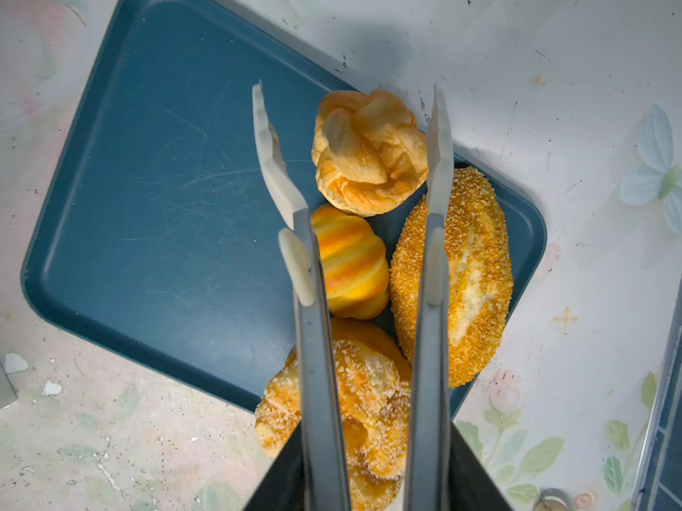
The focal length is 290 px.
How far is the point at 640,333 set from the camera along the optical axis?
0.264m

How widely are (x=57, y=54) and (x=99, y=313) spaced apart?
0.618 feet

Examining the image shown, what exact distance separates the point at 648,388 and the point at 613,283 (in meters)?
0.124

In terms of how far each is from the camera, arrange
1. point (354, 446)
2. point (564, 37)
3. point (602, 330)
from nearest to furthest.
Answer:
point (354, 446) → point (564, 37) → point (602, 330)

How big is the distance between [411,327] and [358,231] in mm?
80

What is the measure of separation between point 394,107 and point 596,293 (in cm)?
26.1

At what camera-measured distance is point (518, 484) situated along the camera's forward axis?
0.284 m

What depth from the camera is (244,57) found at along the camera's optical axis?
237mm

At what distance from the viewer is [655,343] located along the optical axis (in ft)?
0.869

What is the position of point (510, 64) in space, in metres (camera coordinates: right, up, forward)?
(0.145, 0.151, 0.237)

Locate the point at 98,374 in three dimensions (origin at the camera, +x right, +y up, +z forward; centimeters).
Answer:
(-21.6, -10.1, 27.9)

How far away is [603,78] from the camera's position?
236 mm

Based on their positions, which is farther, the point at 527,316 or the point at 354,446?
the point at 527,316

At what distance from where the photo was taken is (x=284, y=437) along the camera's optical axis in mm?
191

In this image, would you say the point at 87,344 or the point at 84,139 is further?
the point at 87,344

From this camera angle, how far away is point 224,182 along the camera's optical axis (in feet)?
0.814

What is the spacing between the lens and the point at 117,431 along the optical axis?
285mm

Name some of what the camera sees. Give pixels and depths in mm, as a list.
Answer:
- flaky bun [368,151]: 191 mm
